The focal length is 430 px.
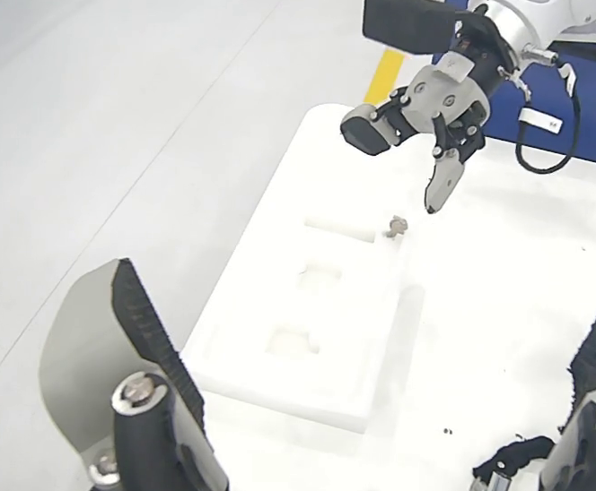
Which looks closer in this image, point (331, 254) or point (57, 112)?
point (331, 254)

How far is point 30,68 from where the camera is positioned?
2.002 metres

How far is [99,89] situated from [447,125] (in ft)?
6.089

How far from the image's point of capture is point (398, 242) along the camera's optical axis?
1.816 feet

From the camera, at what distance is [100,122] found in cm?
176.0

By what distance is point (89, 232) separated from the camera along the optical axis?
4.687ft

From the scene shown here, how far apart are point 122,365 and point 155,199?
148.2 cm

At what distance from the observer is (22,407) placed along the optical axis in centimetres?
109.6

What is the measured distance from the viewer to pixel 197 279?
4.280 feet

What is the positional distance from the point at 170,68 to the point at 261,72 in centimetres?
37.9

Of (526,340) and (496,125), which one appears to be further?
(496,125)

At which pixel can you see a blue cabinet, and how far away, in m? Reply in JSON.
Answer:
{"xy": [591, 90], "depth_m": 0.662}

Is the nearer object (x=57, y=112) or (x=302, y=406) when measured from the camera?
(x=302, y=406)

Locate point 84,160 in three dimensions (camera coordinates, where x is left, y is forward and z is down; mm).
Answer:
(726, 1634, -289)

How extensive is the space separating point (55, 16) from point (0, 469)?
82.30 inches

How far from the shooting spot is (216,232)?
141.2 centimetres

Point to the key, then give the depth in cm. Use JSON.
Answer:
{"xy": [393, 227], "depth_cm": 56.2}

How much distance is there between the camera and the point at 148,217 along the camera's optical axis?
4.794 ft

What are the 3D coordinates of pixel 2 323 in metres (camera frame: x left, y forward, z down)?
(0.777, 1.244, 0.209)
